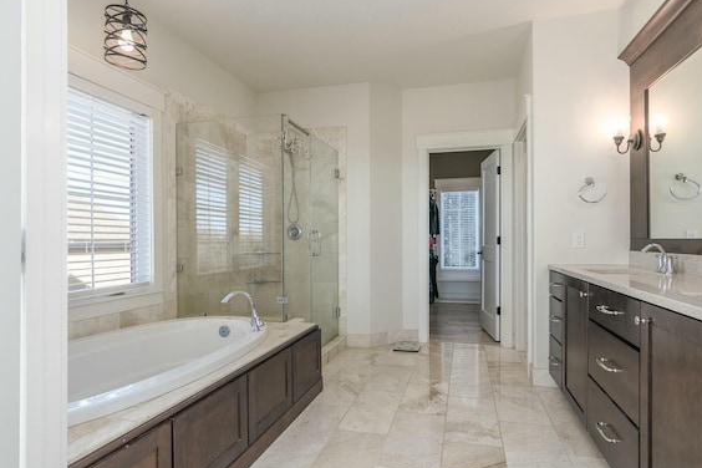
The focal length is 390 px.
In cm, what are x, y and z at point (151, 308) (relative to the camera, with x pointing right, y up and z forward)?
(-137, -51, 278)

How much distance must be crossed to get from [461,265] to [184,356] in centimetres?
503

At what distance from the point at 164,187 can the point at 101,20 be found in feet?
3.50

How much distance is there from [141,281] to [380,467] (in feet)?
6.36

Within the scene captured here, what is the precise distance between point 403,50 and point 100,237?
261 centimetres

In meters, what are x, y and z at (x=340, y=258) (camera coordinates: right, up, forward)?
(-0.10, -0.24, 3.98)

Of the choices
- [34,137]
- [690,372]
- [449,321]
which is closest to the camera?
[34,137]

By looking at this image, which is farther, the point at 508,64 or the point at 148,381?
the point at 508,64

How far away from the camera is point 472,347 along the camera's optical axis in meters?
3.83

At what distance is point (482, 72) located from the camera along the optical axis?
3.65 meters

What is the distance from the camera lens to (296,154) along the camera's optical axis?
135 inches

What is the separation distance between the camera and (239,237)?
10.9 ft

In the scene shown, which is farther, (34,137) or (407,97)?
(407,97)

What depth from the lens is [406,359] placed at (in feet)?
11.5

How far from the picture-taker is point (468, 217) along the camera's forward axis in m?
6.71

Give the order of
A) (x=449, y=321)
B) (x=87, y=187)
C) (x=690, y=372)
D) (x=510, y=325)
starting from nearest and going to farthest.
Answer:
1. (x=690, y=372)
2. (x=87, y=187)
3. (x=510, y=325)
4. (x=449, y=321)

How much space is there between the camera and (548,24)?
274 cm

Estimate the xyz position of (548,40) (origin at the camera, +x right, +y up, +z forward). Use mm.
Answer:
(1418, 1389, 2739)

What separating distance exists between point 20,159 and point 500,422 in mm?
2474

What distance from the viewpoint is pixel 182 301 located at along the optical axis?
9.97 feet

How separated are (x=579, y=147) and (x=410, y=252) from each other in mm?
1902

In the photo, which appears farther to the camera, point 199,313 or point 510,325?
point 510,325

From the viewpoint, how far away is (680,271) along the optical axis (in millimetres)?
2067
